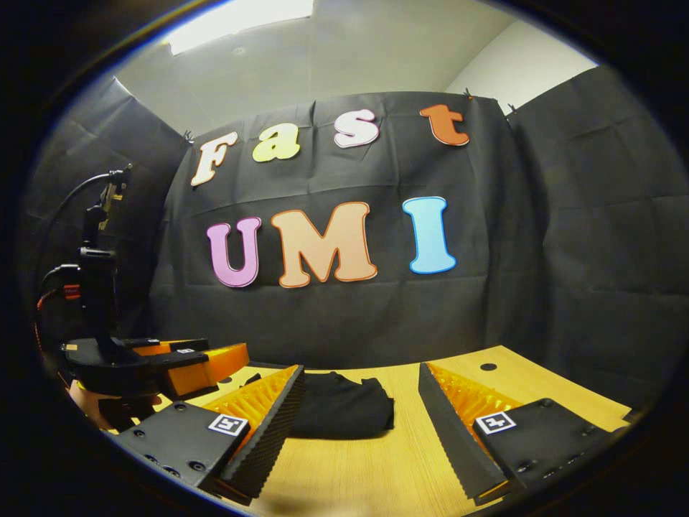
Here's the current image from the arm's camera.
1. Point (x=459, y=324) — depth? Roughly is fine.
Approx. 67 centimeters
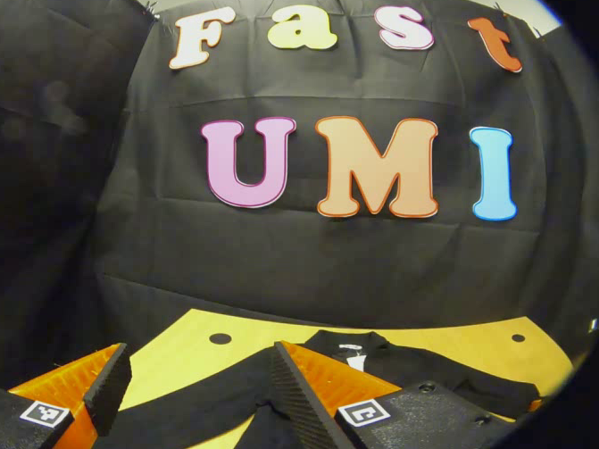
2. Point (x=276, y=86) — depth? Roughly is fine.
Approx. 77 centimeters
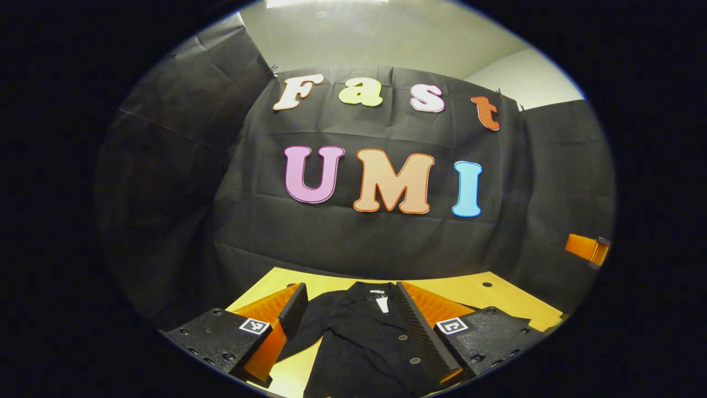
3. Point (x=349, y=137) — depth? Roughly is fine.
Approx. 76 centimeters
